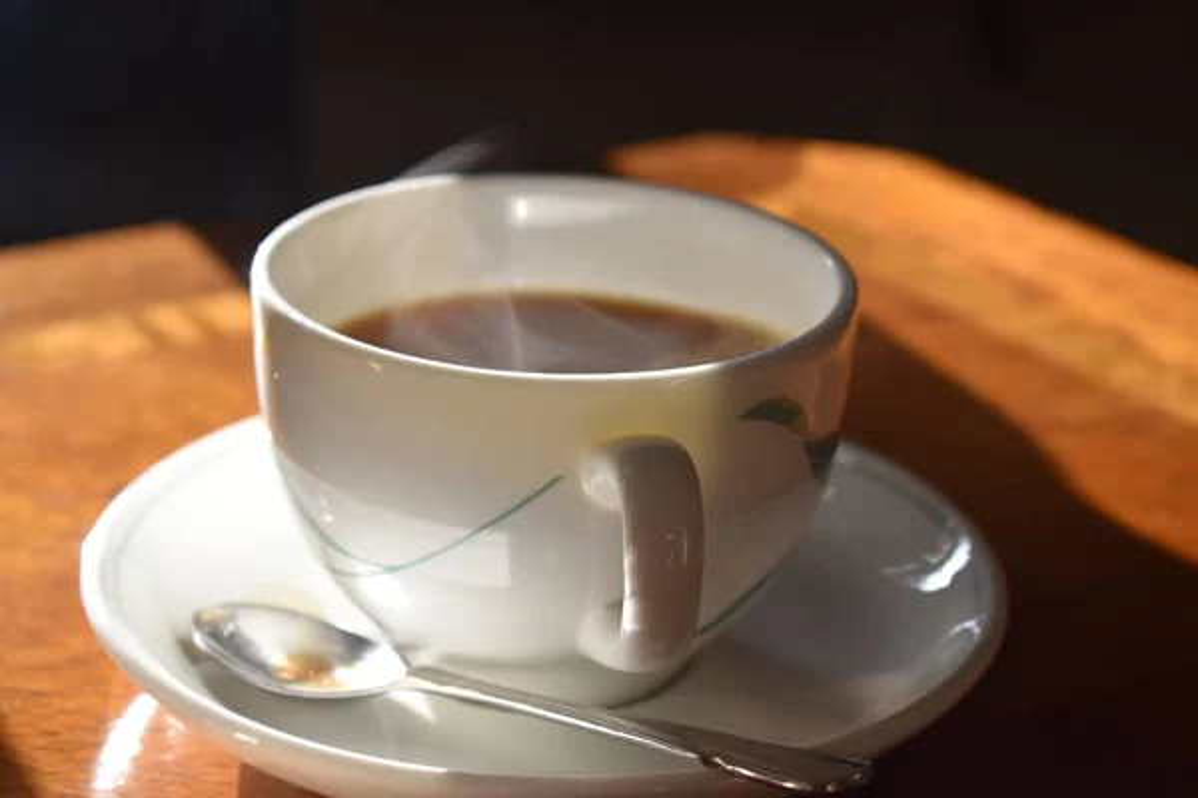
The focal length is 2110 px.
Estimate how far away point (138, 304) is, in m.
0.48
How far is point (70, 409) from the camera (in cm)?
42.6
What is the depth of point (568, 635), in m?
0.32
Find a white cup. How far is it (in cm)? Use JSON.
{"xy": [552, 457], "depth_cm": 30.1}
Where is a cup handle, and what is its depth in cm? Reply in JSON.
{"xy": [647, 553], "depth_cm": 29.7}
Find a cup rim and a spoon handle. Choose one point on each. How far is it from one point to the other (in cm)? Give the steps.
Cup rim: pixel (699, 370), depth ≈ 30.4 cm
Spoon handle: pixel (663, 737), depth ≈ 29.9 cm
Gap across the image ≈ 5.2 cm
Depth gap = 30.4 - 29.9 = 0.5 cm
Total distance = √(gap across the image² + depth gap²) = √(5.2² + 0.5²) = 5.2 cm
